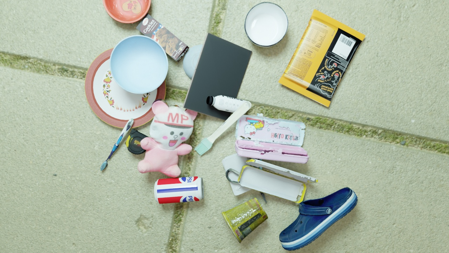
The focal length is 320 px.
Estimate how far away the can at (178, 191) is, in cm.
92.0
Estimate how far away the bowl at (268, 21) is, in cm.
87.1
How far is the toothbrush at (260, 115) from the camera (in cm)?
93.1
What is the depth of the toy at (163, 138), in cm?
89.5
